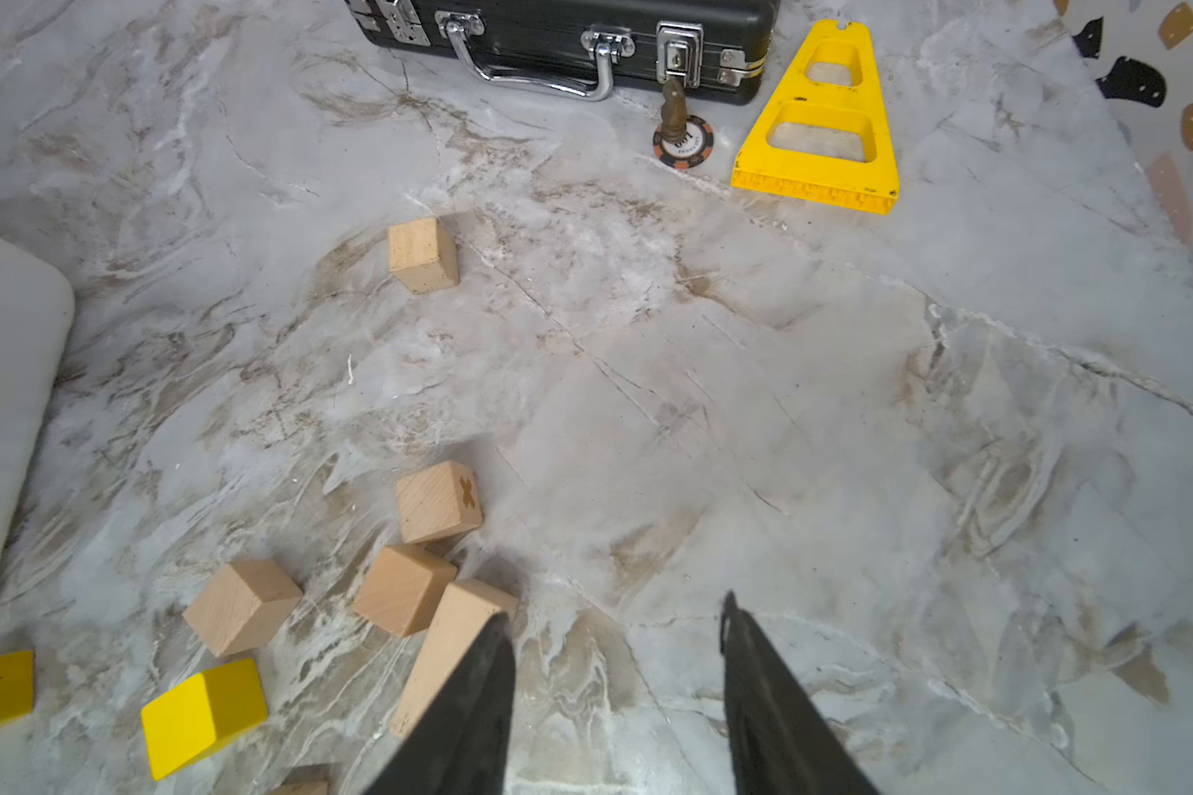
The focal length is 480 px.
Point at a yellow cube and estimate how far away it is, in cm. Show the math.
Position in the image: (210, 710)
Endpoints: (184, 682), (218, 749)
Span in pixels = sqrt((218 - 184)**2 + (749 - 682)**2) = 75 px
Physical span ~ 3.2 cm
Distance = focal length * physical span / span in pixels = 480 * 3.2 / 75 = 20.5 cm
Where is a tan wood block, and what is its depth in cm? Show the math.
Position in the image: (409, 576)
Endpoints: (368, 571), (437, 607)
Span in pixels = sqrt((437 - 368)**2 + (607 - 571)**2) = 78 px
Physical span ~ 3.5 cm
Distance = focal length * physical span / span in pixels = 480 * 3.5 / 78 = 21.5 cm
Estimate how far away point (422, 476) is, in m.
0.236
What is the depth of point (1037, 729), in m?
0.209
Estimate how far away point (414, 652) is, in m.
0.240
